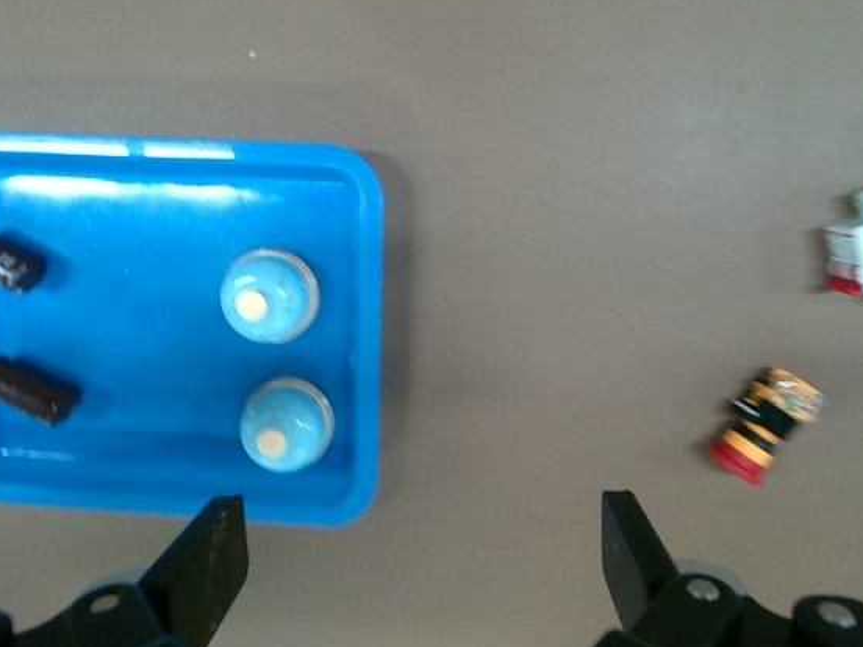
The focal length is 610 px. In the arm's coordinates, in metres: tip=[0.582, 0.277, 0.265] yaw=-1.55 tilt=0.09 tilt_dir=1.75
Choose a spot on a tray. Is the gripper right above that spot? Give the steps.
Tray: at (138, 222)
Spot straight below the gripper: (477, 319)
Error right in the image ≈ -0.241 m
Error up in the image ≈ 0.071 m
Image right, in the arm's axes = (cos(yaw), sin(yaw)) = (cos(-1.55), sin(-1.55)) = (0.021, -1.000)
Image up, in the arm's axes = (-sin(yaw), cos(yaw)) = (1.000, 0.021)
Move = error right × image right + error up × image up = -0.241 × (0.021, -1.000) + 0.071 × (1.000, 0.021) = (0.066, 0.242) m
Target = tip + move = (0.582, 0.277) + (0.066, 0.242) = (0.648, 0.519) m
Length of the move = √(0.066² + 0.242²) = 0.251 m
Lined up (within 0.02 m)? 0.251 ≥ 0.02, so no
